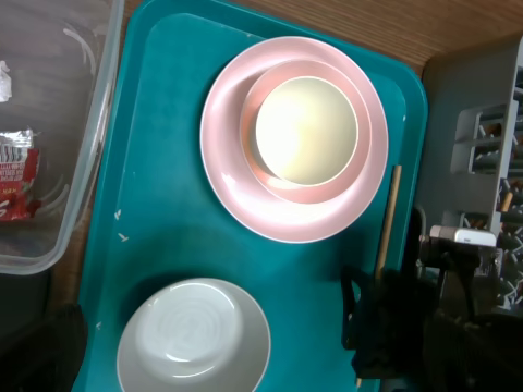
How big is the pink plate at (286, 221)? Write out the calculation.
Actual span ≈ 18.7 cm
Opposite edges: (294, 37), (294, 242)
Span in pixels = 242 − 37 = 205 px
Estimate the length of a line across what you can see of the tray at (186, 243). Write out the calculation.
Actual span ≈ 30.5 cm
Opposite edges: (97, 187), (403, 240)
Span in pixels = √((403 − 97)² + (240 − 187)²) = 311 px
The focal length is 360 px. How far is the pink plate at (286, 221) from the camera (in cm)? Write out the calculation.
Depth = focal length × actual span / span in pixels = 360 × 18.7 / 205 = 32.8 cm
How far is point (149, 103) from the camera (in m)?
0.301
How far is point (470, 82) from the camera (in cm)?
33.8
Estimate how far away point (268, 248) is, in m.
0.342
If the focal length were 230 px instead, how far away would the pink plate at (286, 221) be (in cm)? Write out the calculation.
Depth = focal length × actual span / span in pixels = 230 × 18.7 / 205 = 21.0 cm
